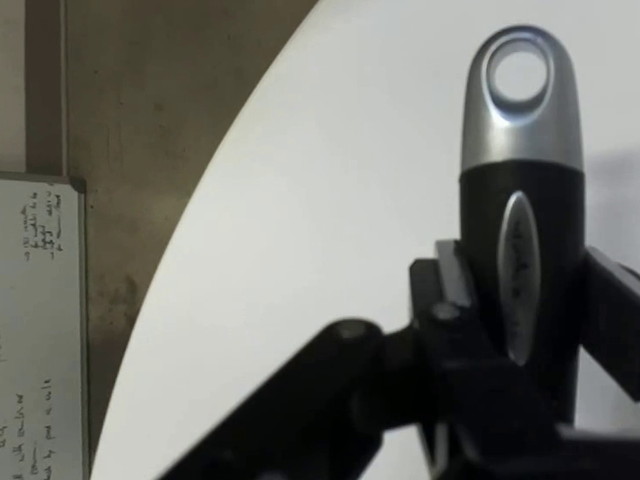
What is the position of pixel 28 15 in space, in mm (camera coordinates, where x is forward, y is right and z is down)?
(1868, -805, -630)

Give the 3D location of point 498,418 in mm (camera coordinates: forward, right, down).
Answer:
(88, 25, 25)

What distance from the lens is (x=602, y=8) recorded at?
8.09 inches

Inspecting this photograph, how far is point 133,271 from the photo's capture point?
1.714 metres

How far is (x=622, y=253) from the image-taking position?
20.0cm

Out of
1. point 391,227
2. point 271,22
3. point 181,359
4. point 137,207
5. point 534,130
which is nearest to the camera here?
point 534,130

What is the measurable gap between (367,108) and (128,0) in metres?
1.692

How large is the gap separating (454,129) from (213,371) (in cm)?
16.0

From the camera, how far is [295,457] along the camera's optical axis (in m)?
0.095

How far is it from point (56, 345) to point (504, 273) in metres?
1.784

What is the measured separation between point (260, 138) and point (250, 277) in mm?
64

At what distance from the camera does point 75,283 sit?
1.818 metres

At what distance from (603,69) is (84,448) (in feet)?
6.028

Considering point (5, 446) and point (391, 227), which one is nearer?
point (391, 227)

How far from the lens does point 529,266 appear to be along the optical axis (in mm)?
143

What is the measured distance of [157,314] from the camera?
13.12 inches

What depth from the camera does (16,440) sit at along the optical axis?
166.1 cm

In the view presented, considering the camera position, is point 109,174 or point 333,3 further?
point 109,174

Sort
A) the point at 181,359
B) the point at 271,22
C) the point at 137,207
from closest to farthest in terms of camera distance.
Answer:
the point at 181,359 < the point at 271,22 < the point at 137,207

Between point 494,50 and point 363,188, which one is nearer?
point 494,50

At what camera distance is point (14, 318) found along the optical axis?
1691 millimetres

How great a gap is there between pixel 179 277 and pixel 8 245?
153.7 centimetres

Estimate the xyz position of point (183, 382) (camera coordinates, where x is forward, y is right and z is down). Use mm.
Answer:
(320, -64, 68)
